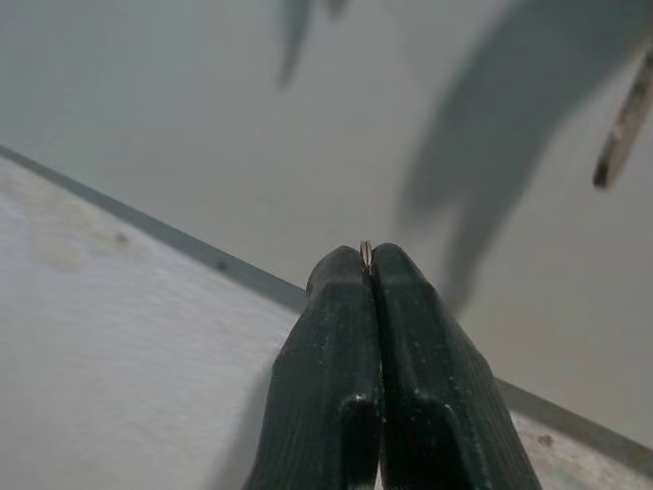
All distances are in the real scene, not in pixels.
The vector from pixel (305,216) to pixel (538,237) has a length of 2.2 inches.
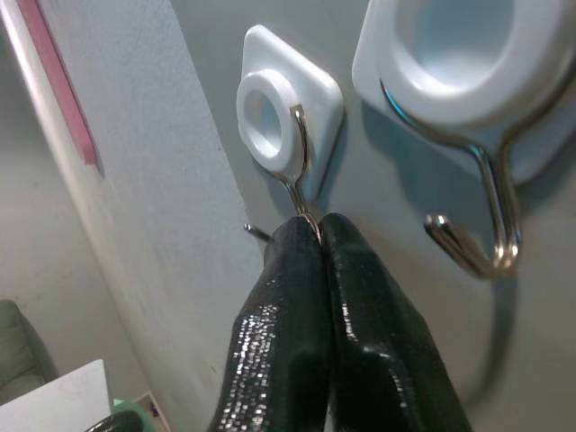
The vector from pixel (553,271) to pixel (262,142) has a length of 3.2 inches.
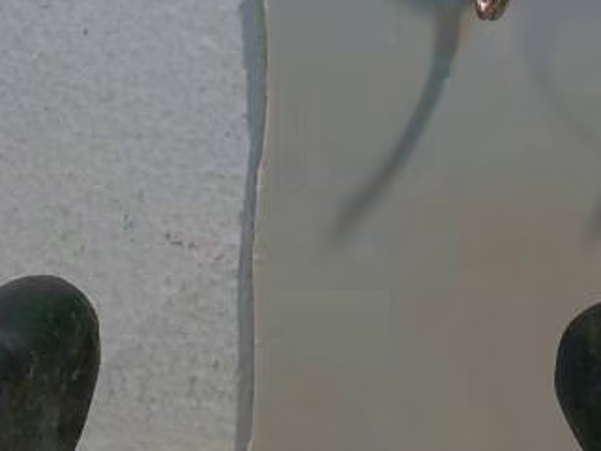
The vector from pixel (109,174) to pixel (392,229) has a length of 2.7 inches.
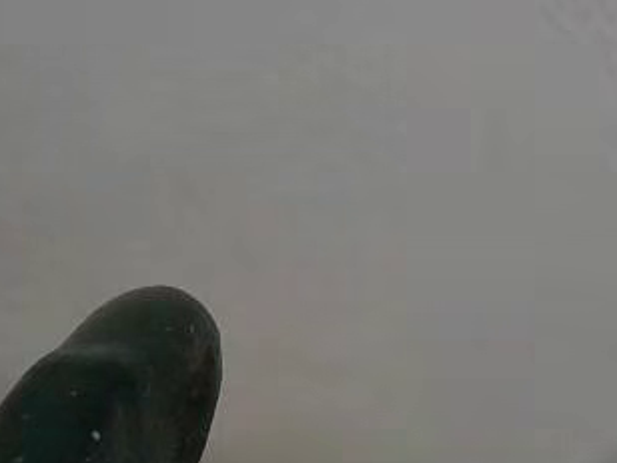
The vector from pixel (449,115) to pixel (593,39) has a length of 1.9 inches.
